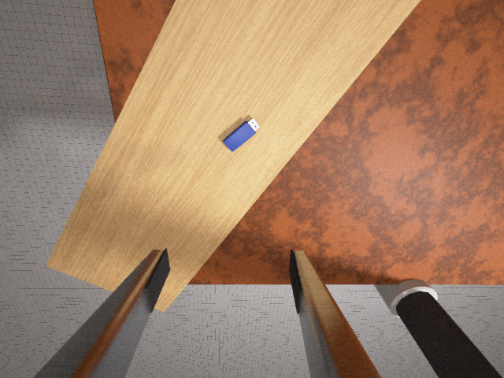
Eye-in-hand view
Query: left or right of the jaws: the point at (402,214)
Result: Right.
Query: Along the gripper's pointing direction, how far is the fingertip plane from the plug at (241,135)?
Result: 8.7 inches.
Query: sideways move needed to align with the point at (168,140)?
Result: Left 3.9 inches.
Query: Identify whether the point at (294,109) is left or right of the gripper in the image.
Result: Right.
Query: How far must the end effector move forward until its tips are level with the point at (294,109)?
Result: 9.2 inches.
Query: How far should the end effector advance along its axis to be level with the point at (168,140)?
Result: 8.9 inches.
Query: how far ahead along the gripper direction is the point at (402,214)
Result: 9.8 inches.
